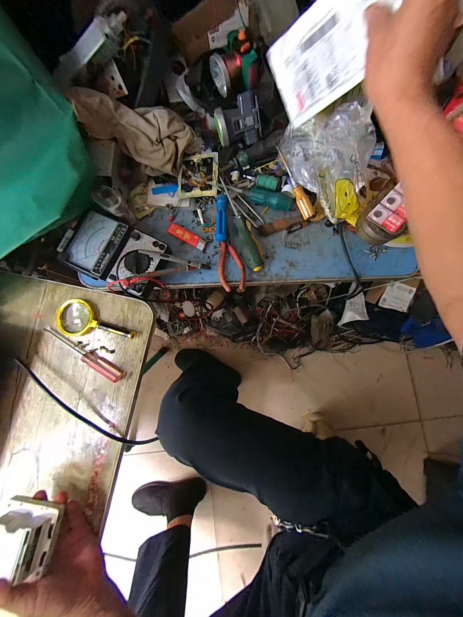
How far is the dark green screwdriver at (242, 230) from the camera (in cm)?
42.2
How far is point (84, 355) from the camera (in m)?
0.387
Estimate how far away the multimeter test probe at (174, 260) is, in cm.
40.4
